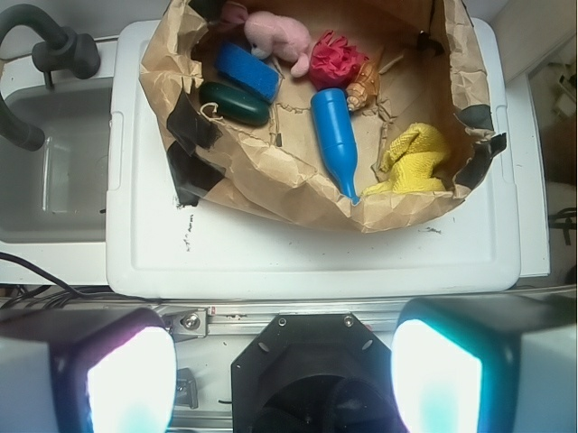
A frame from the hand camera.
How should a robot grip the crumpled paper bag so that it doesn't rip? Gently, without pulling hard
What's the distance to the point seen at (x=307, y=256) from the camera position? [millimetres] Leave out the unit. 290
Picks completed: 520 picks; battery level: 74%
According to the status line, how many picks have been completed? 520 picks have been completed.
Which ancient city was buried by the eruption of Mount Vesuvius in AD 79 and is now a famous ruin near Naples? The city was Pompeii.
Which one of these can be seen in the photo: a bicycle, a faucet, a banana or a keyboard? Faucet
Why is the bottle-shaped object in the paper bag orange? It isn't orange; the bottle-shaped object is blue.
